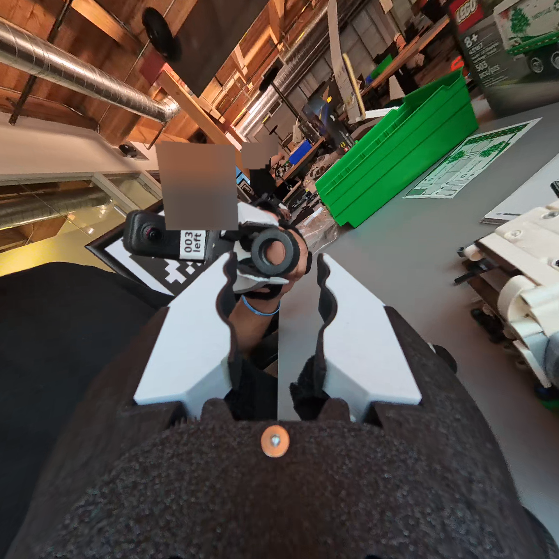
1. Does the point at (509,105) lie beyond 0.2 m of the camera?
Yes.
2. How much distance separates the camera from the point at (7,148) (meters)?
About 2.037 m.
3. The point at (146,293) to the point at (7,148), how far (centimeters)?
About 292.4 cm.
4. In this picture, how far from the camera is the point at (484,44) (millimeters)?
About 326 mm.
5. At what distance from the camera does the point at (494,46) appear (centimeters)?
About 31.9 cm.
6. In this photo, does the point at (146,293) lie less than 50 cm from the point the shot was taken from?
Yes.
